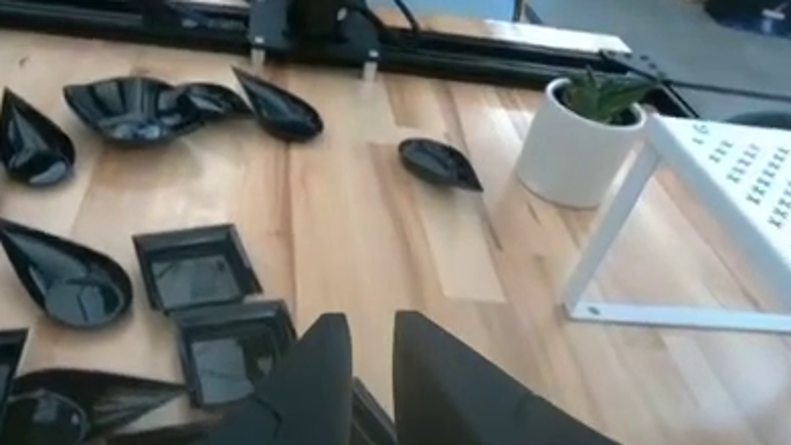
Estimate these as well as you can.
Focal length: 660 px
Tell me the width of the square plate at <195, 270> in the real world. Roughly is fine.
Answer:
61 millimeters
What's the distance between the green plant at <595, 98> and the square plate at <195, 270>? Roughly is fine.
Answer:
318 millimeters
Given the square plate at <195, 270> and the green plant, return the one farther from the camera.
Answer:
the green plant
